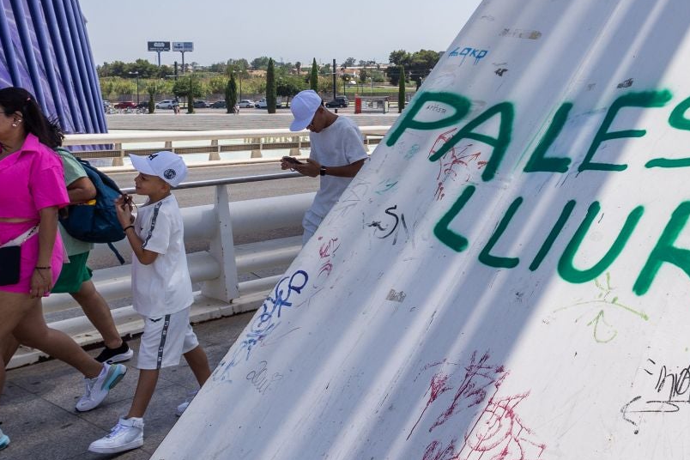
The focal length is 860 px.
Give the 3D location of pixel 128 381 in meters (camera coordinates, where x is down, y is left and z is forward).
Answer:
(0.85, 1.20, 5.40)

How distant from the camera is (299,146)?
25299 mm

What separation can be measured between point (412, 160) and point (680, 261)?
4.95 ft

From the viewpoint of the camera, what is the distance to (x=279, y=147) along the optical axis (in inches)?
1037

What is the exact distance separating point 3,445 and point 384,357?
2207 mm

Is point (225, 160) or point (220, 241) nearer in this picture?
point (220, 241)

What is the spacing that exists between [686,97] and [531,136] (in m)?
0.69

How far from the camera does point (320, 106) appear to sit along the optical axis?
17.8 feet

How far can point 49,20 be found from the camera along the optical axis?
30394mm

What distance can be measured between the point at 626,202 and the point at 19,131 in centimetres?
299

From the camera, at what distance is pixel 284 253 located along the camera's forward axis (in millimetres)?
7336

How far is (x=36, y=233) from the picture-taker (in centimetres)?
451

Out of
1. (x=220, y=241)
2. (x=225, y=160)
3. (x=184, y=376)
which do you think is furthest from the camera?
(x=225, y=160)

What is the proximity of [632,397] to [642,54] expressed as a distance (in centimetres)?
148

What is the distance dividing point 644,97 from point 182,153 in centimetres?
2178

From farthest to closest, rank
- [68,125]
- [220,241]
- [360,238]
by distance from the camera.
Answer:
[68,125], [220,241], [360,238]

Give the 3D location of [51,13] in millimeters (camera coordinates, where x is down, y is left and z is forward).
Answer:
(-7357, 9592, 30655)

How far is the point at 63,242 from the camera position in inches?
196

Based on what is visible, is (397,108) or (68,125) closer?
(68,125)

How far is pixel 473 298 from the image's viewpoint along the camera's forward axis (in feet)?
10.2

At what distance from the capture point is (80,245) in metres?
5.07

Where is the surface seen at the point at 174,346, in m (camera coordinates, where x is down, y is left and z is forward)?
(0.56, 0.81, 4.62)

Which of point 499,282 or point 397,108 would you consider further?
point 397,108
